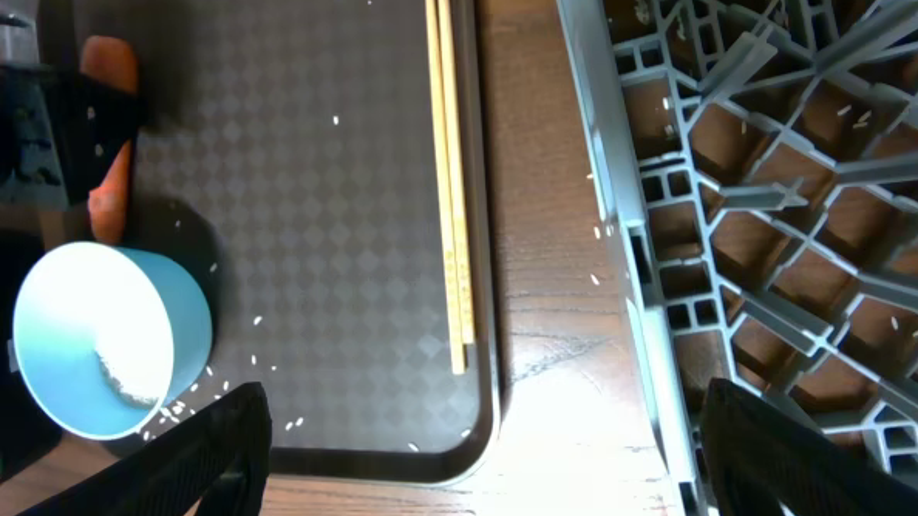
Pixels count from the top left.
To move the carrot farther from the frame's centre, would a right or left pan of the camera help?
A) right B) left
A
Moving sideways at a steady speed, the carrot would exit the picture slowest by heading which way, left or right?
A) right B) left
A
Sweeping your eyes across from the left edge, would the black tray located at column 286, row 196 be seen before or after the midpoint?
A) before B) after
A
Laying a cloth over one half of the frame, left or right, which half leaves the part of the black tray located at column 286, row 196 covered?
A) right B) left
B
